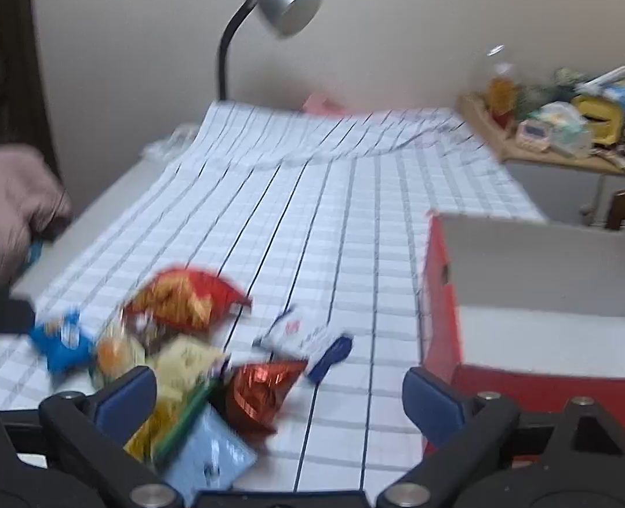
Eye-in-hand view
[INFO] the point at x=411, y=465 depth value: 0.30 metres
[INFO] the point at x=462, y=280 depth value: 0.45 metres
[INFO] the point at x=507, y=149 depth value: 0.89 metres
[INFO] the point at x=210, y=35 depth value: 1.06 metres
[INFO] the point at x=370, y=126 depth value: 0.98 metres
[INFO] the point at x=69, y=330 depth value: 0.37 metres
